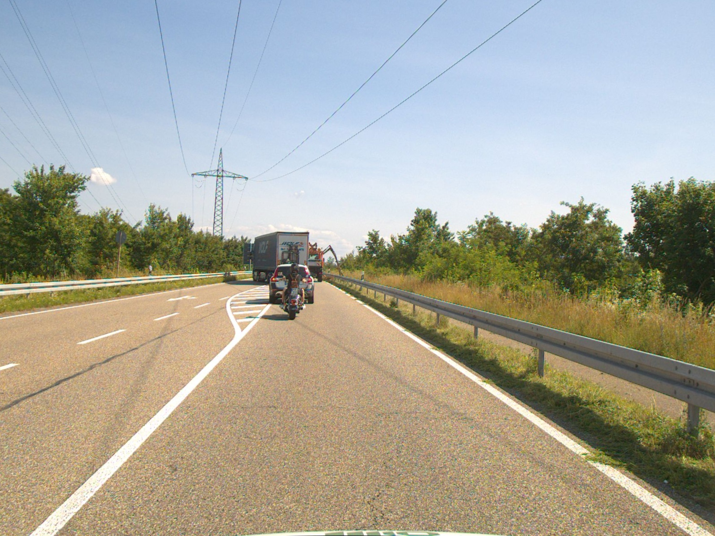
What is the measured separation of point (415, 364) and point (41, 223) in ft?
100

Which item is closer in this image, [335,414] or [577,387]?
[335,414]

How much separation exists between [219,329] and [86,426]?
1019 cm

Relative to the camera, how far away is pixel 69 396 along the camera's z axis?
26.9 ft

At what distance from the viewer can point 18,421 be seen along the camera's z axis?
682 cm

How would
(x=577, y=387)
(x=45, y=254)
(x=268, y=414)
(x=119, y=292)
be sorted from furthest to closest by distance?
1. (x=45, y=254)
2. (x=119, y=292)
3. (x=577, y=387)
4. (x=268, y=414)

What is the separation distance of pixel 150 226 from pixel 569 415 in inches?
2214

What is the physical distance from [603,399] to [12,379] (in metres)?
7.22

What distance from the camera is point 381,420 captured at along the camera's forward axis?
23.5 feet

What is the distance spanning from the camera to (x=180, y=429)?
265 inches

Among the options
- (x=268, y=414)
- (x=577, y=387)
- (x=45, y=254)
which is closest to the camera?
(x=268, y=414)

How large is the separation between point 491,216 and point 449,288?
2861cm

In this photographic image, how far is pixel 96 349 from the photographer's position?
500 inches

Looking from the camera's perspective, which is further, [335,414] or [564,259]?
[564,259]

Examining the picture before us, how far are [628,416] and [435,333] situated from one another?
8.81 m

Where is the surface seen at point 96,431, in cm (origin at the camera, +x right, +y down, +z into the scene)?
(-237, 142, 651)

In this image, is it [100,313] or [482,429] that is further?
[100,313]

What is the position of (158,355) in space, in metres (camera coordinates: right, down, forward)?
(-3.31, 1.39, 11.92)

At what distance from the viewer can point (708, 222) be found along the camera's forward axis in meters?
27.7

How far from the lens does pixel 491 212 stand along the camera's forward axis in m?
59.6

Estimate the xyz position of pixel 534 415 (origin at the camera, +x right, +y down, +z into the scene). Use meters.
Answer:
(1.93, 1.53, 7.93)

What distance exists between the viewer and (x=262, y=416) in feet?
23.4

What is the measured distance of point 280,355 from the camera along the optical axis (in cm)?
1231
